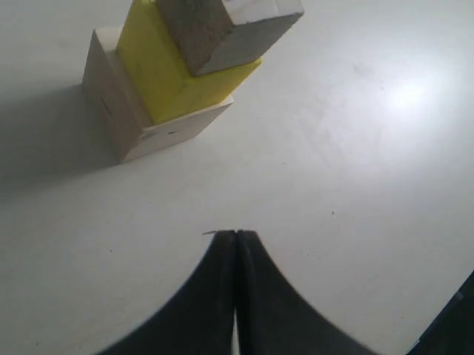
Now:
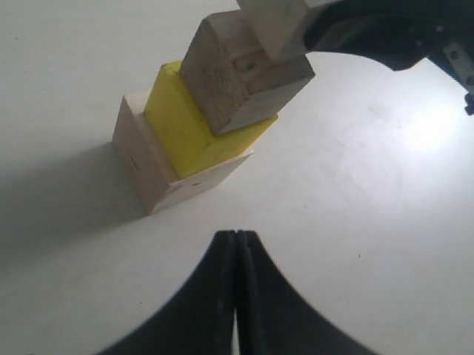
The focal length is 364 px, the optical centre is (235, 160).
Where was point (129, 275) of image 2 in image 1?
[99, 223]
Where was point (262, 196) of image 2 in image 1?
[240, 150]
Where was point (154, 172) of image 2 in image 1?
[126, 116]
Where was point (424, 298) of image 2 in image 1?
[391, 255]
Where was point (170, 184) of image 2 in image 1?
[144, 129]
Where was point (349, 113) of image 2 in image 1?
[333, 71]
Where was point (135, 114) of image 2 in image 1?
[106, 51]
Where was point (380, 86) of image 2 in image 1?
[366, 45]
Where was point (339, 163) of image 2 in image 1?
[320, 122]
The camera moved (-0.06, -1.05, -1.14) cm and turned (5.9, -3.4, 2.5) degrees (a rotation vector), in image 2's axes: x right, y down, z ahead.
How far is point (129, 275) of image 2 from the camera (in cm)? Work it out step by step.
In image 1: (99, 223)
Lens distortion: small
With the camera's turn undone = (99, 223) rotated by (-5.9, 3.4, -2.5) degrees = (124, 266)
Disparity in y = 266 - 275 = -9 px, too small to triangulate
Depth ≈ 30.1 cm
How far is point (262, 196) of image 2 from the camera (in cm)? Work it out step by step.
In image 1: (240, 150)
Lens distortion: small
With the camera's turn undone = (240, 150) rotated by (-5.9, 3.4, -2.5) degrees = (262, 187)
Disparity in y = 187 - 196 = -9 px, too small to triangulate
Depth ≈ 38.2 cm
